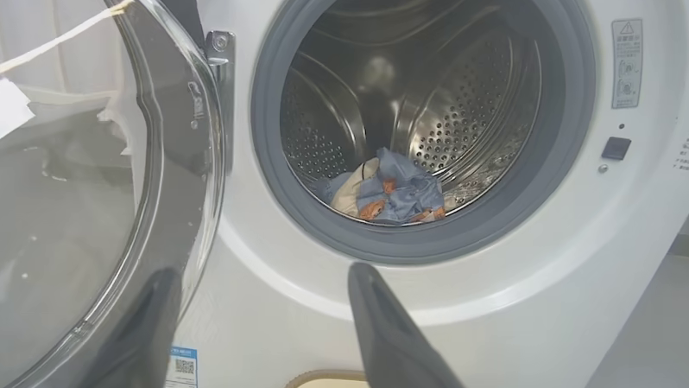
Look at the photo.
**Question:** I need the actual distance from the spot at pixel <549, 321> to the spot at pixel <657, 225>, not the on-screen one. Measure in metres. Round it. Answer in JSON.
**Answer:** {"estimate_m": 0.15}

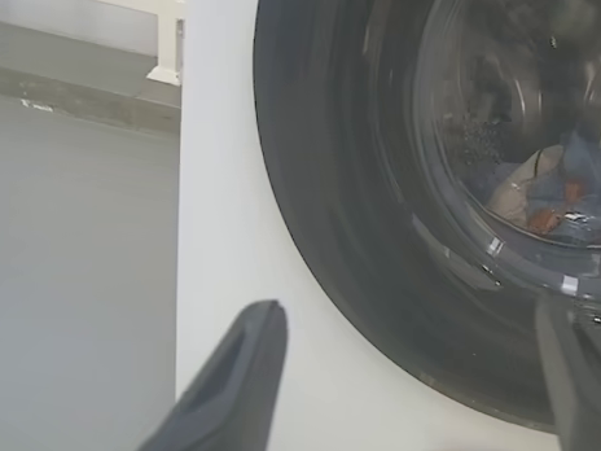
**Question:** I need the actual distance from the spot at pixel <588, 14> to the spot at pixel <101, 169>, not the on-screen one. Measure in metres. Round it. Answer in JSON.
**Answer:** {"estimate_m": 0.90}

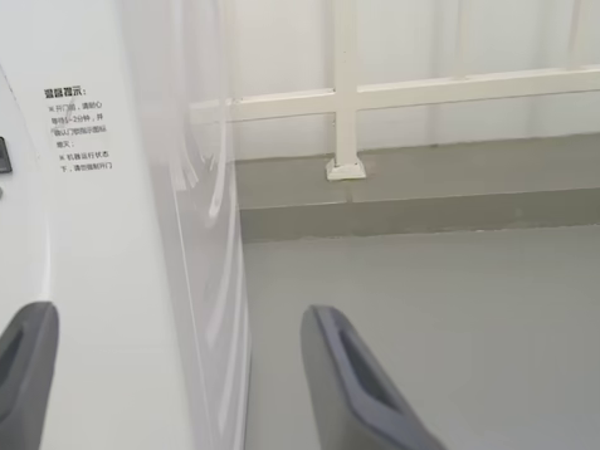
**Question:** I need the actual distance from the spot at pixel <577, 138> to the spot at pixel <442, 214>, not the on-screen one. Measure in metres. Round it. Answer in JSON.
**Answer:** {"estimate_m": 0.34}

